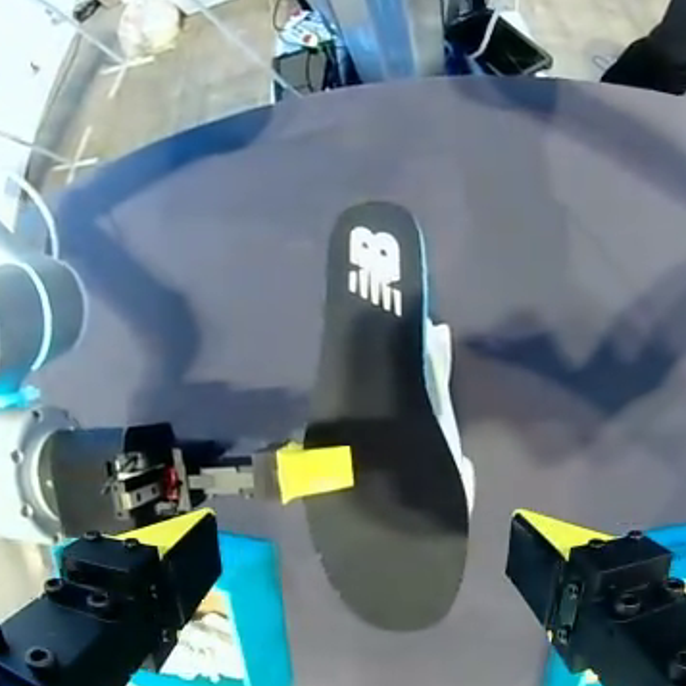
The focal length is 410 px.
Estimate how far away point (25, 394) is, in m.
0.249
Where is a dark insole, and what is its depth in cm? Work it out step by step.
Position in the image: (391, 537)
Edge pixels: (306, 430), (431, 409)
Apparent size = √((431 - 306)² + (430 - 409)²) = 127 px
Physical size ≈ 6.7 cm
Distance = focal length · physical size / apparent size = 410 · 6.7 / 127 = 21.6 cm
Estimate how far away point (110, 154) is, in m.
1.498
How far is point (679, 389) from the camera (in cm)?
41.4
